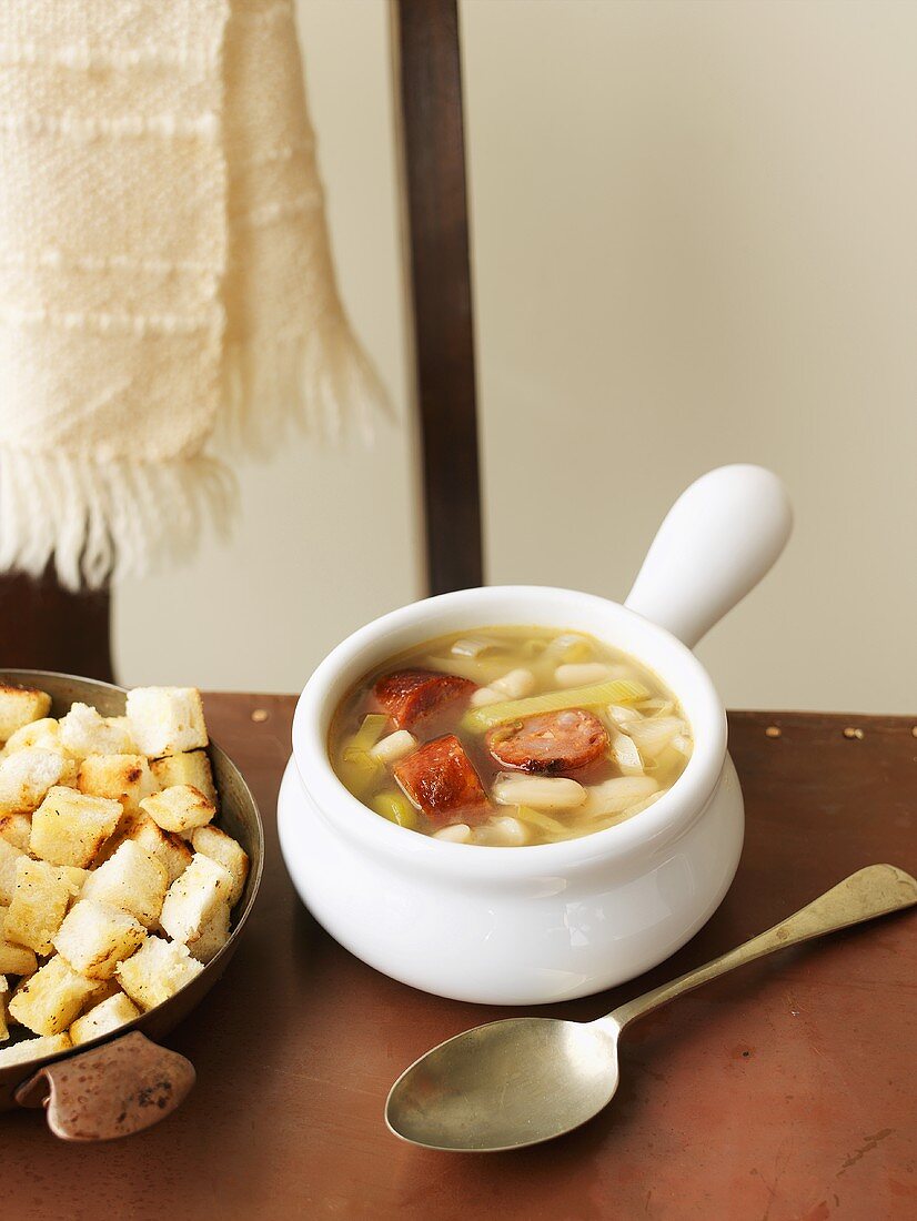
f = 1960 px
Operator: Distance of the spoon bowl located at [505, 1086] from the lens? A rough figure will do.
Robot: 48 cm
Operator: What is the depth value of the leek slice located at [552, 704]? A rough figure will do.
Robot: 54 cm
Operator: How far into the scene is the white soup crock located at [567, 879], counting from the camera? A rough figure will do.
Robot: 48 cm
